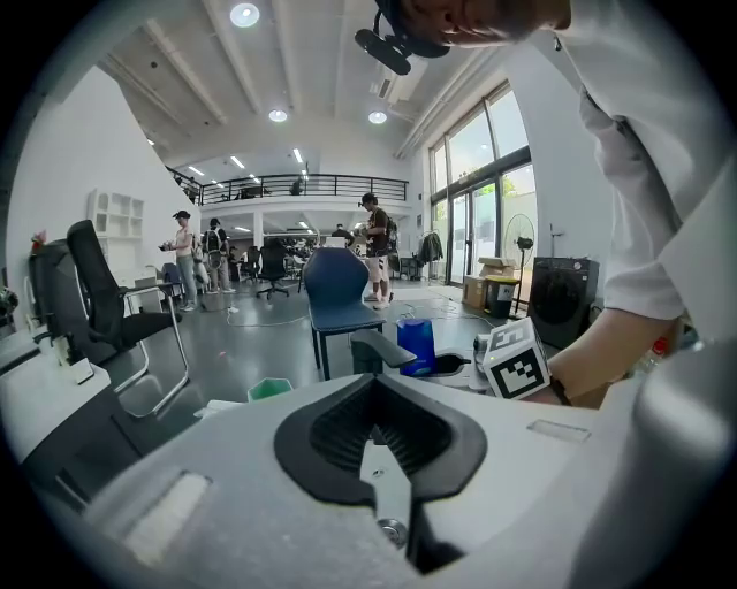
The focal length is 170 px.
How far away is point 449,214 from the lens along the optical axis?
416.8 centimetres

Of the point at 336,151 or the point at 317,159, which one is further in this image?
the point at 317,159

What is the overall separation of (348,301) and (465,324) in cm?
153.7

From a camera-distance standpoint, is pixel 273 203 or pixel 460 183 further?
pixel 273 203

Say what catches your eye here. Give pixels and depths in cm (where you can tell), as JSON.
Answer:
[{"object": "blue bottle", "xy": [416, 345], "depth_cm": 24.8}, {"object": "faucet", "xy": [374, 351]}]

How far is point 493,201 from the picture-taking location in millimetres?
2824

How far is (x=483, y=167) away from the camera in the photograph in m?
2.751

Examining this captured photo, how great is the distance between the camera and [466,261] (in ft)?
12.282

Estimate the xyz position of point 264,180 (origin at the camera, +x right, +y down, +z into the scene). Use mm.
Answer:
(-4052, -4276, 5364)

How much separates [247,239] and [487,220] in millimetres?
8081

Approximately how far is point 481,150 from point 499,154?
563 millimetres

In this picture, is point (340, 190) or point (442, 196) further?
point (340, 190)

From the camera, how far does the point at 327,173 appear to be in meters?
5.005

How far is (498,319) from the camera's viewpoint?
2023 mm

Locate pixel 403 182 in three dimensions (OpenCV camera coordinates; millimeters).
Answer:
(1149, -3846, 5465)

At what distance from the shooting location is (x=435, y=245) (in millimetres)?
4446

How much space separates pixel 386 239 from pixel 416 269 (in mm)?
3423

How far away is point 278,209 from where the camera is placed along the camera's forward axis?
4.764m
